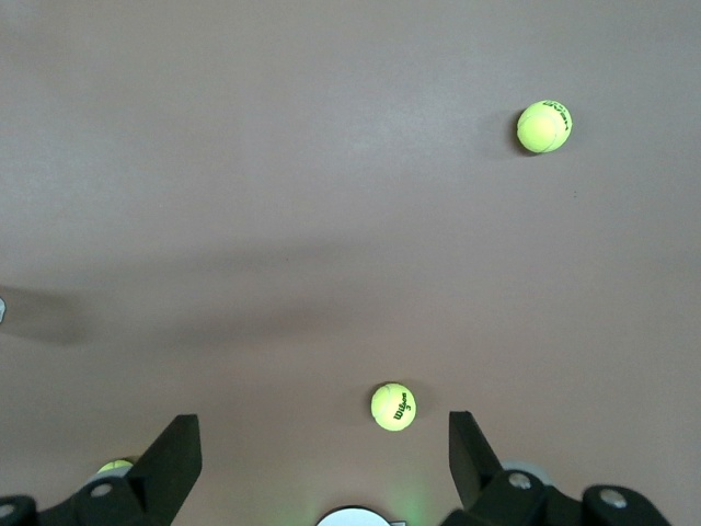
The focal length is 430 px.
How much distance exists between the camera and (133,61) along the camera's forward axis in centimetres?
57.4

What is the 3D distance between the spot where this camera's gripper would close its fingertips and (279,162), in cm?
49.2

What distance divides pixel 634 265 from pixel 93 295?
82.1 cm

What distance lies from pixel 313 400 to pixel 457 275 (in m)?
0.300

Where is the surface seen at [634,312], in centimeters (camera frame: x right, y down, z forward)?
(43.5, 7.4, 64.8)

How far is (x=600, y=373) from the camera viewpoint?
0.668m

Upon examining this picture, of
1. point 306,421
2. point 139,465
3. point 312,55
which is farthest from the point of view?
point 306,421

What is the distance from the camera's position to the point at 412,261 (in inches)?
24.85

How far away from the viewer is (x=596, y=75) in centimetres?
57.7

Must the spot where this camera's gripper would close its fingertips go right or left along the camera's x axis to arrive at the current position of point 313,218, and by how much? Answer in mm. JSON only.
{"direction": "left", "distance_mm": 46}

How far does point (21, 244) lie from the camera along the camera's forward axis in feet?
2.051

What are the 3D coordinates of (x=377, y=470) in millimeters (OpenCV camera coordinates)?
(41, 343, 703)

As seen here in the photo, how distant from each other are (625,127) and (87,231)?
2.597 feet

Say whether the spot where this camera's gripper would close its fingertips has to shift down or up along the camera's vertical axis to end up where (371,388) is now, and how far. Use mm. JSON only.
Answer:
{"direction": "down", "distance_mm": 137}

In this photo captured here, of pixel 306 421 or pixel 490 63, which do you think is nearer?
pixel 490 63

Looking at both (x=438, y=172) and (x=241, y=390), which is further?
(x=241, y=390)

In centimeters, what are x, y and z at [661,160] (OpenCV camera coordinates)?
(44.1, -14.9, 60.1)

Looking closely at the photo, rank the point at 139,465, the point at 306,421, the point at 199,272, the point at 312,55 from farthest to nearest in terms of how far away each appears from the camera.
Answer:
1. the point at 306,421
2. the point at 199,272
3. the point at 312,55
4. the point at 139,465

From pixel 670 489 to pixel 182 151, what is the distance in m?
0.955

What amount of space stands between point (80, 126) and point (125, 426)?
0.469m

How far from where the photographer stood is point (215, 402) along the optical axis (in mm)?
678

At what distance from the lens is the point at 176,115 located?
1.931 ft

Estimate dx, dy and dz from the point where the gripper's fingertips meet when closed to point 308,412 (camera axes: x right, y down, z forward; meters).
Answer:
(-0.061, 0.178, 0.518)

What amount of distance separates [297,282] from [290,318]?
0.058m

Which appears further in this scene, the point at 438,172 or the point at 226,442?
the point at 226,442

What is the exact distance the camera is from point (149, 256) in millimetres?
630

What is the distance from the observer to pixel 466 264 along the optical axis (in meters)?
0.632
